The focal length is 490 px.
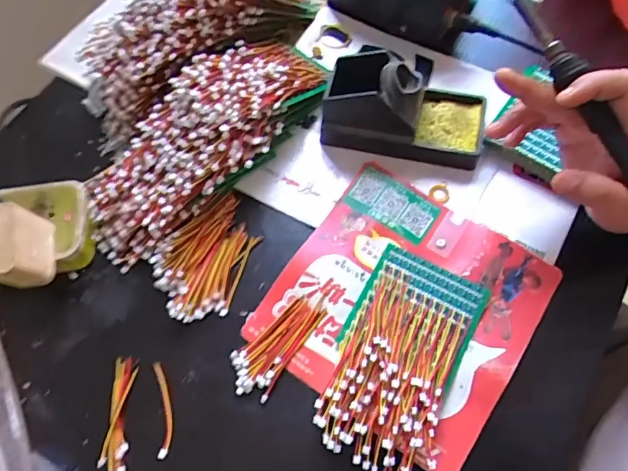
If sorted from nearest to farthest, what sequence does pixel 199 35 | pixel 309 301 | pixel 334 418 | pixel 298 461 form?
pixel 334 418
pixel 309 301
pixel 199 35
pixel 298 461

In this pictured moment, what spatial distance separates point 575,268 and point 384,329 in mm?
209

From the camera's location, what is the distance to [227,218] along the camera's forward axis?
459 mm

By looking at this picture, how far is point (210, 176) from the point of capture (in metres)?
0.436

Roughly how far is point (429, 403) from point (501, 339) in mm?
82

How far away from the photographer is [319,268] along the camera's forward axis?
0.427 m

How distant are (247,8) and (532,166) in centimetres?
31.3

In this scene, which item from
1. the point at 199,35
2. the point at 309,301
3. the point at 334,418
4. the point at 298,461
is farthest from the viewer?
the point at 298,461

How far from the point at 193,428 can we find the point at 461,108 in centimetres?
41.2

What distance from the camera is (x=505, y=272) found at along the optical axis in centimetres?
41.7

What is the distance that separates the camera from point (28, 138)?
20.10 inches

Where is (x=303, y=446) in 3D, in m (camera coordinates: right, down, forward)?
(-0.011, 0.223, 0.519)

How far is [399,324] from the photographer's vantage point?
15.87 inches

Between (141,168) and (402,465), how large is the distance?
0.329 meters

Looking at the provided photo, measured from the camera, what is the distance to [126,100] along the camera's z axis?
1.575ft

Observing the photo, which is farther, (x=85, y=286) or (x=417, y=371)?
(x=85, y=286)

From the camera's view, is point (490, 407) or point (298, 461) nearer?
point (490, 407)

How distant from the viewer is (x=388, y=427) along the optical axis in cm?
36.4

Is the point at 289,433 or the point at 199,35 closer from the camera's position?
the point at 199,35

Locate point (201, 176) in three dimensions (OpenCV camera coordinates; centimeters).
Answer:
(-9.7, -5.1, 42.6)

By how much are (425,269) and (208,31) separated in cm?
30.3

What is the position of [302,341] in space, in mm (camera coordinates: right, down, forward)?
(-9, 88, 408)

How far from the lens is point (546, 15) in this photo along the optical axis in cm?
54.2
